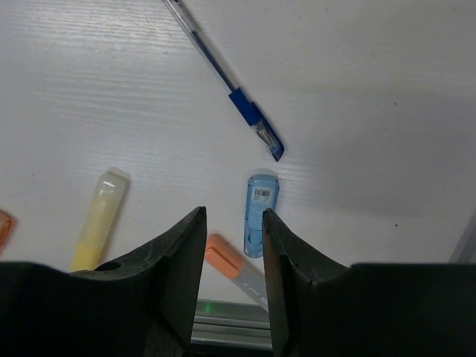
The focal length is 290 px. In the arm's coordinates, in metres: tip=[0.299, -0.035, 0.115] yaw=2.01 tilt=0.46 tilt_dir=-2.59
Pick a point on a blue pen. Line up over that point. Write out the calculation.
Blue pen: pixel (253, 115)
Spot straight below the gripper: (245, 149)
Error right in the image ~ 0.008 m
Error up in the image ~ 0.031 m
Image right, in the arm's axes = (cos(yaw), sin(yaw)) = (cos(2.01), sin(2.01)) = (-0.425, 0.905)
Image up, in the arm's axes = (-sin(yaw), cos(yaw)) = (-0.905, -0.425)
Move = error right * image right + error up * image up = 0.008 * (-0.425, 0.905) + 0.031 * (-0.905, -0.425) = (-0.031, -0.006) m
Target = tip + move = (0.299, -0.035) + (-0.031, -0.006) = (0.268, -0.041) m
Distance to move = sqrt((-0.031)**2 + (-0.006)**2) = 0.032 m
Already lined up (within 0.02 m)? 0.032 >= 0.02, so no
